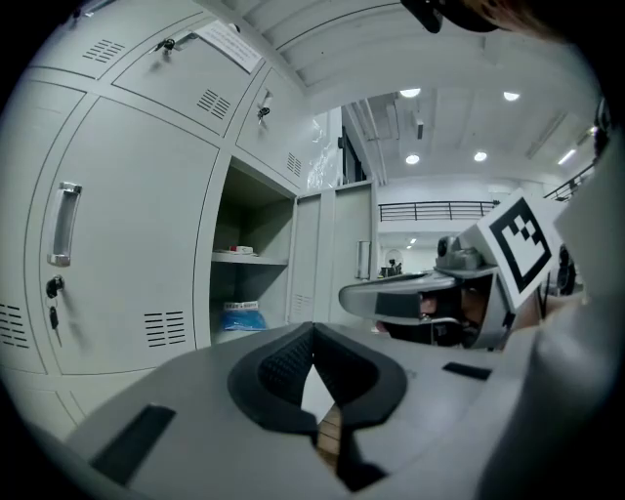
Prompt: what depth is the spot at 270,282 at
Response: 564 mm

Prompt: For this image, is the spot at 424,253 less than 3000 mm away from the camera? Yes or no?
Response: no

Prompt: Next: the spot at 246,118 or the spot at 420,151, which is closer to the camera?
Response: the spot at 246,118

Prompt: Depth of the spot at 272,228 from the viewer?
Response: 589 mm

